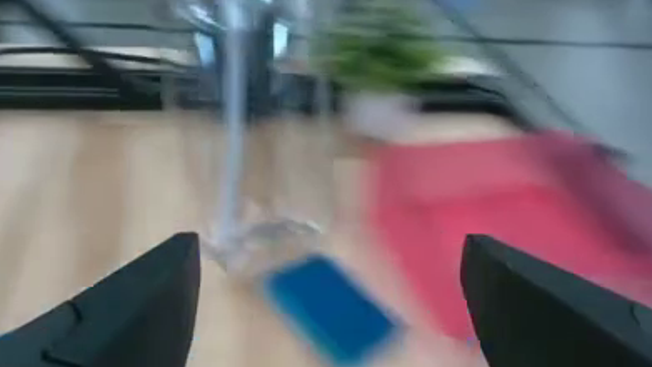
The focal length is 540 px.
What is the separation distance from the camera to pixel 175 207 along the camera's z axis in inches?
21.36

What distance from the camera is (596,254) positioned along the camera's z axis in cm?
57.2

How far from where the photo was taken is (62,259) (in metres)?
0.47

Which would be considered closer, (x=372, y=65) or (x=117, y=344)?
(x=117, y=344)

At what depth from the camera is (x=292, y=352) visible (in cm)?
42.3

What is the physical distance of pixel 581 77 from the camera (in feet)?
10.56

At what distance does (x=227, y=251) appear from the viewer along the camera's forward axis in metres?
0.50

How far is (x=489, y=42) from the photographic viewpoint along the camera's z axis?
3.49m

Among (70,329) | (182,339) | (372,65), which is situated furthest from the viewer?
(372,65)

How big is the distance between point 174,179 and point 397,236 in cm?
25.0

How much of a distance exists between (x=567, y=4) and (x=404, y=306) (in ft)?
14.82

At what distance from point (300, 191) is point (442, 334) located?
216 millimetres

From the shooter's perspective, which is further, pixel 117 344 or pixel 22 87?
pixel 22 87

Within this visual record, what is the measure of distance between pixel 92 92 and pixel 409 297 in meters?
0.47

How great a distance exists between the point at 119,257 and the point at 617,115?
9.643ft

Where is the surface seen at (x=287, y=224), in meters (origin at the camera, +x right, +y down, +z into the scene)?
(-0.039, 0.041, 0.542)

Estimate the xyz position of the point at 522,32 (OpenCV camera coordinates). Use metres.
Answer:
(1.306, -1.010, 3.676)

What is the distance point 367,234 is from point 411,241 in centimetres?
7.2

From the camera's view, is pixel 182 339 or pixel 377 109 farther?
pixel 377 109

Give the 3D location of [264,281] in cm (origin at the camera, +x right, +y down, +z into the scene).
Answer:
(-5.5, 8.6, 47.8)

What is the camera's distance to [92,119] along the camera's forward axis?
0.66m

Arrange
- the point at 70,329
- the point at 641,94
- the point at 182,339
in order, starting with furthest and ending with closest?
the point at 641,94
the point at 182,339
the point at 70,329

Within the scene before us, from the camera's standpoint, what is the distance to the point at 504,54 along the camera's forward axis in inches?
132.99
